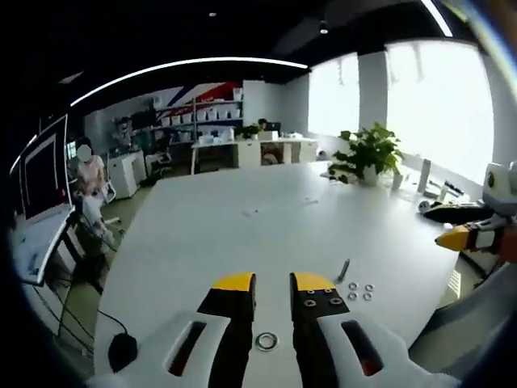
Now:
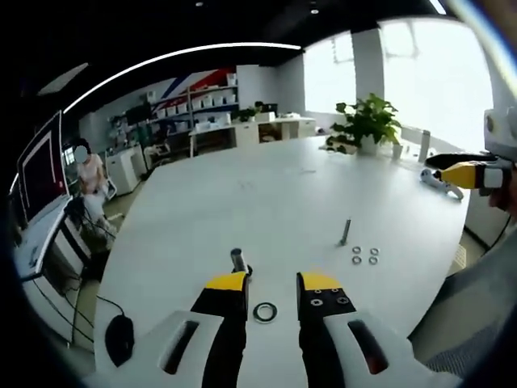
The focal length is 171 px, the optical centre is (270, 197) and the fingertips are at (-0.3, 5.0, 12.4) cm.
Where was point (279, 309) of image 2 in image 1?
[279, 338]
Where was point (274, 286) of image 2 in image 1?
[274, 316]
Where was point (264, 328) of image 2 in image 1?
[265, 355]
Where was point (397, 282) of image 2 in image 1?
[387, 316]
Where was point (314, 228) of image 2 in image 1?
[314, 263]
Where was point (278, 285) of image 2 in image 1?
[278, 315]
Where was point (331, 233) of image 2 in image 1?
[330, 269]
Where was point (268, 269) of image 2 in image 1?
[270, 301]
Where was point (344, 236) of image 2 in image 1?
[342, 274]
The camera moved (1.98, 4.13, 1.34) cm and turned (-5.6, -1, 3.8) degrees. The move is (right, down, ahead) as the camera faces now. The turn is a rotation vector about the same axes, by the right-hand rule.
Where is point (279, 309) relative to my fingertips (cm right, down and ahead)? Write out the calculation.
In image 1: (279, 338)
Lens distortion: too large to triangulate
Depth ≈ 21.1 cm
Right of the camera ≈ 1.3 cm
Down from the camera ≈ 16.2 cm
From the fingertips = (right, down, depth) − fingertips = (1.3, 16.2, 21.1) − (-0.3, 5.0, 12.4) = (1.6, 11.2, 8.7) cm
Would closing now pinch that exact spot? no
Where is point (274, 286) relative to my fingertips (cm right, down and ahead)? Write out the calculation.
In image 1: (274, 316)
Lens distortion: too large to triangulate
Depth ≈ 24.7 cm
Right of the camera ≈ 0.6 cm
Down from the camera ≈ 14.1 cm
From the fingertips = (right, down, depth) − fingertips = (0.6, 14.1, 24.7) − (-0.3, 5.0, 12.4) = (0.9, 9.1, 12.3) cm
Would closing now pinch that exact spot? no
